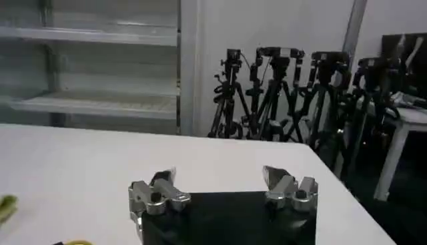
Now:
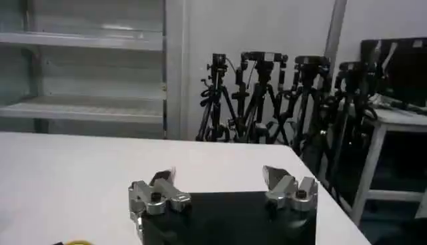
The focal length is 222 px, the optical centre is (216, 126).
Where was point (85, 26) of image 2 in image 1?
[101, 21]
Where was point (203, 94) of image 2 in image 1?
[216, 90]
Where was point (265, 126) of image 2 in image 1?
[279, 124]
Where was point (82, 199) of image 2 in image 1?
[98, 194]
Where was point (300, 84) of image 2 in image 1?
[317, 81]
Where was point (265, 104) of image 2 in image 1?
[279, 101]
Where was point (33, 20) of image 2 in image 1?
[51, 17]
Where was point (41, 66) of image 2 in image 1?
[58, 61]
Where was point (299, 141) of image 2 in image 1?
[314, 140]
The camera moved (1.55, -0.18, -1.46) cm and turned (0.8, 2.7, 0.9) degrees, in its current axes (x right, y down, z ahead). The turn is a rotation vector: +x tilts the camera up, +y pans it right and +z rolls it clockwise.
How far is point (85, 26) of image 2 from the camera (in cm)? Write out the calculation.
Match in image 1: (101, 21)
Lens distortion: small
Corrected for the turn = (101, 21) rotated by (-0.8, -2.7, -0.9) degrees = (87, 24)
Shift in x = 87 − 85 = 2 px, too small to triangulate
Depth by eye ≈ 137.8 cm
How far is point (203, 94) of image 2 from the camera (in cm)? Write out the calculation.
Match in image 1: (216, 90)
Lens distortion: small
Corrected for the turn = (216, 90) rotated by (-0.8, -2.7, -0.9) degrees = (205, 93)
Shift in x = 205 − 203 = 2 px, too small to triangulate
Depth by eye ≈ 137.9 cm
